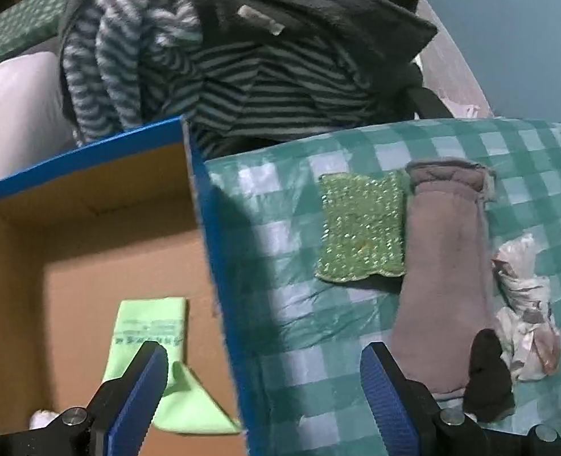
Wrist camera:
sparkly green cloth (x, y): (x=358, y=228)
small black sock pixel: (x=489, y=376)
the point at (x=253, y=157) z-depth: 345 mm
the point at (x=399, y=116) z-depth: 529 mm
